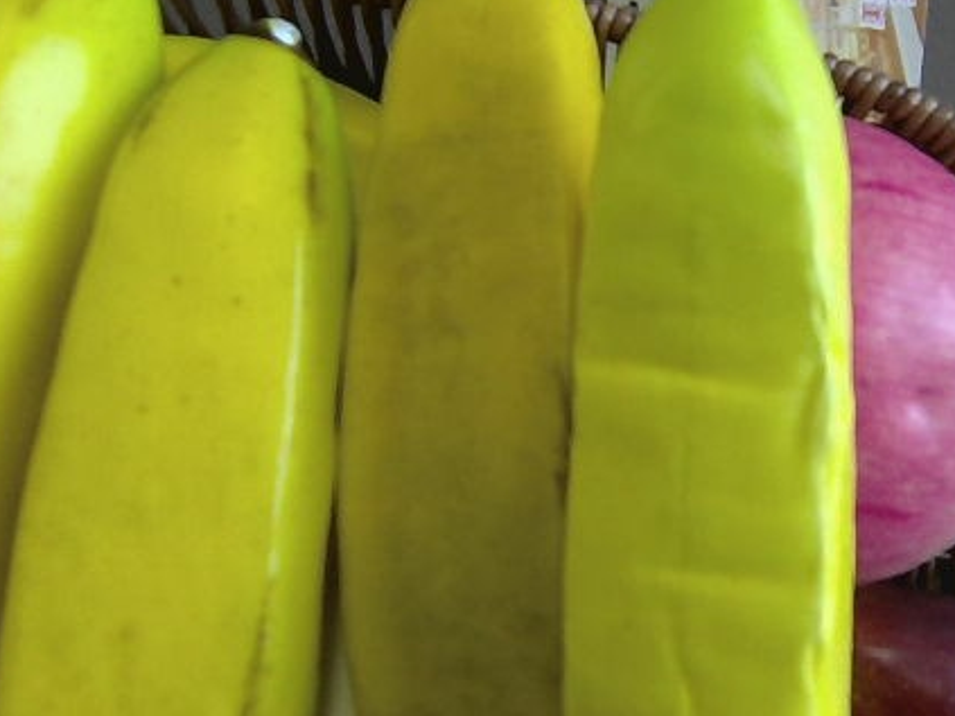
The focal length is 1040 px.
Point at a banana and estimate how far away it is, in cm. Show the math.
Position in the image: (154, 694)
Edges: (32, 456), (330, 493)
Size in the image = √((330 − 32)² + (493 − 456)²) = 300 px
Real size ≈ 3.8 cm
Depth = focal length × real size / size in the image = 1040 × 3.8 / 300 = 13.2 cm
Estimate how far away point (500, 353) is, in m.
0.138
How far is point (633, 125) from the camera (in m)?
0.123
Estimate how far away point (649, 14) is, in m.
0.130
